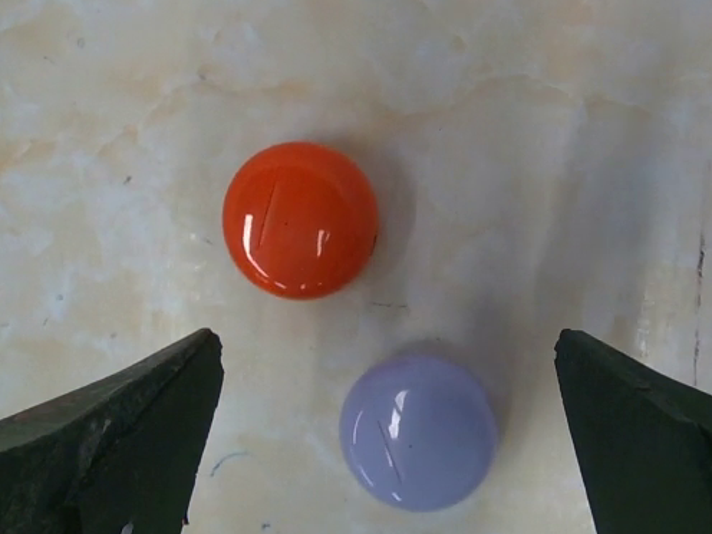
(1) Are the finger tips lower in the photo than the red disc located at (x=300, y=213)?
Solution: Yes.
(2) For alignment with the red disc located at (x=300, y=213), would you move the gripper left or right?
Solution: It's left for the red disc located at (x=300, y=213).
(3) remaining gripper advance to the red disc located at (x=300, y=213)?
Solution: Close to 1.5 inches.
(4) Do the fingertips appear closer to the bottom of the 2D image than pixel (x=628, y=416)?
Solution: No.
